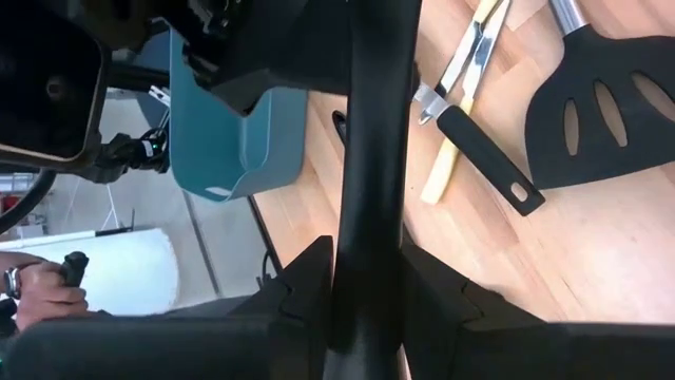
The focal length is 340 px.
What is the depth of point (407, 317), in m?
0.089
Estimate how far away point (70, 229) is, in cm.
460.0
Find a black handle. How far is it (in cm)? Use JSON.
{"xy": [458, 127], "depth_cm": 31.5}
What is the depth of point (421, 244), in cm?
37.8
